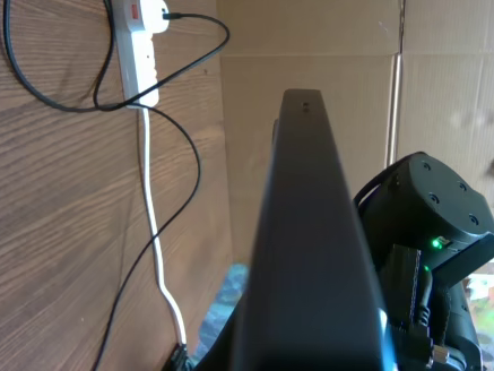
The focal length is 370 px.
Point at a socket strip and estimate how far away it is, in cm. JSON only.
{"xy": [137, 27], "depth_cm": 47.2}
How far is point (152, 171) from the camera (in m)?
0.591
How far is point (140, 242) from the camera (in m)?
0.560
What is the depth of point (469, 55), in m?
0.868
